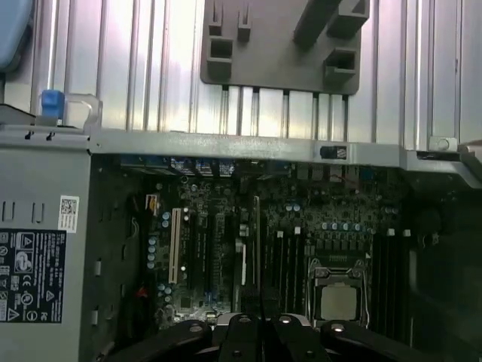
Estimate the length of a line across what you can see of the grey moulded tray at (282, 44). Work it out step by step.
Physical size: about 20.6 cm
Edge pixels: (202, 36), (359, 47)
Size in the image = sqrt((359 - 202)^2 + (47 - 36)^2) = 157 px
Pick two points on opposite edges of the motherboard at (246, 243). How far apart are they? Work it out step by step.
Physical size: about 27.3 cm
Edge pixels: (147, 243), (372, 243)
Size in the image = 372 - 147 = 225 px
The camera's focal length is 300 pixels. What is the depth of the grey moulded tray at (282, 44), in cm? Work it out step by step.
Depth = focal length * physical size / size in the image = 300 * 20.6 / 157 = 39.4 cm
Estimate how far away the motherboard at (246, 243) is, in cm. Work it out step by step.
Depth = focal length * physical size / size in the image = 300 * 27.3 / 225 = 36.4 cm
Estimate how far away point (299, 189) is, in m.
0.36
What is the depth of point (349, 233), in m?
0.37
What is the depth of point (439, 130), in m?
0.40
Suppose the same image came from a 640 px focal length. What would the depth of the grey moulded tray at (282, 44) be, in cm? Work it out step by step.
Depth = focal length * physical size / size in the image = 640 * 20.6 / 157 = 84.0 cm
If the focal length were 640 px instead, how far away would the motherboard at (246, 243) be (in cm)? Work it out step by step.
Depth = focal length * physical size / size in the image = 640 * 27.3 / 225 = 77.7 cm
